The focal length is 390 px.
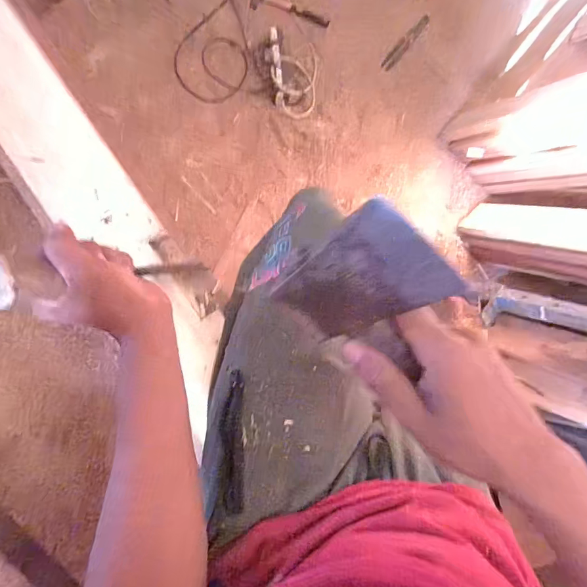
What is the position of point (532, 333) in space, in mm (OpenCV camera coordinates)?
(654, 109, 1069)

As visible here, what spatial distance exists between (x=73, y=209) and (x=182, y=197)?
77.0cm

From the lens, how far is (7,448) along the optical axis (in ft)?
2.186

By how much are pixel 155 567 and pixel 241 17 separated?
5.157 feet

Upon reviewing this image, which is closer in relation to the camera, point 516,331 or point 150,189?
point 516,331

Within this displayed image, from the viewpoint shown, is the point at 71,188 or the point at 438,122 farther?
the point at 438,122

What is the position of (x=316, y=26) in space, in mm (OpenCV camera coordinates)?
(80, -942, 1381)

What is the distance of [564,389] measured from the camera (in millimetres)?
1000

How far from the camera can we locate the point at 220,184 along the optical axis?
125.7 cm

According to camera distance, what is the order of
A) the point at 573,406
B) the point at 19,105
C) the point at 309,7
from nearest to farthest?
1. the point at 19,105
2. the point at 573,406
3. the point at 309,7

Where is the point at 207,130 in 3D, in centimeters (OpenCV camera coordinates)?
(-28.8, -54.9, 131.6)

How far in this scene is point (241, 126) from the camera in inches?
51.46

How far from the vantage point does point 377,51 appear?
1379 millimetres

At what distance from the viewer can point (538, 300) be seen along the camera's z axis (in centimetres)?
97.2

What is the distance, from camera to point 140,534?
0.303 metres

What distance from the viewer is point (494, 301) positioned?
3.456 ft

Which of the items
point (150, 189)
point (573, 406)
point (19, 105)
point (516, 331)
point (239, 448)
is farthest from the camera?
point (150, 189)

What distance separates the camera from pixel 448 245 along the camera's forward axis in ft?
4.226

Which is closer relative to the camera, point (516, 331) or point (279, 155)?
point (516, 331)

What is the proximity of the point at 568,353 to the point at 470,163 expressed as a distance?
668 millimetres

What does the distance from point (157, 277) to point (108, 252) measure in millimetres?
145

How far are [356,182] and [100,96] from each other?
0.887 m

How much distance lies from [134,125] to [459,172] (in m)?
1.102
